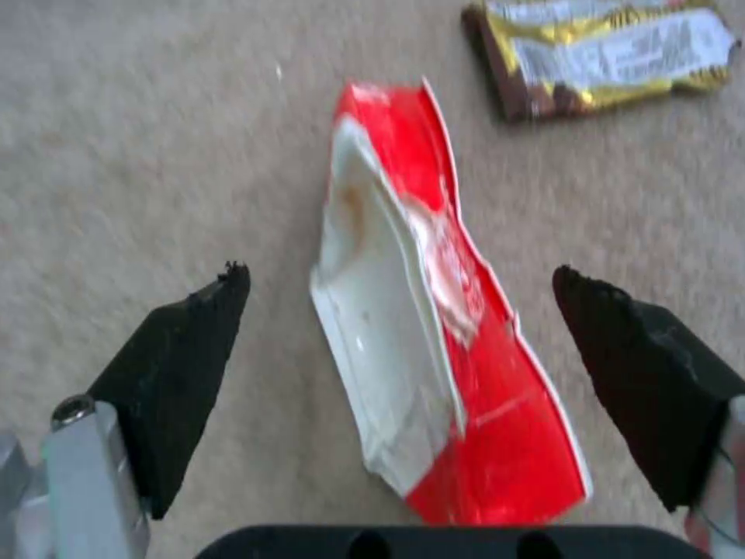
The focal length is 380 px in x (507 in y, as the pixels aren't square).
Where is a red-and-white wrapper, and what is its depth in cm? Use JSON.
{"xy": [439, 325], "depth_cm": 14.7}
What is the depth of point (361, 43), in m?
0.263
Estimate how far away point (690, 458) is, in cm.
7.6
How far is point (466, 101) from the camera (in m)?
0.257
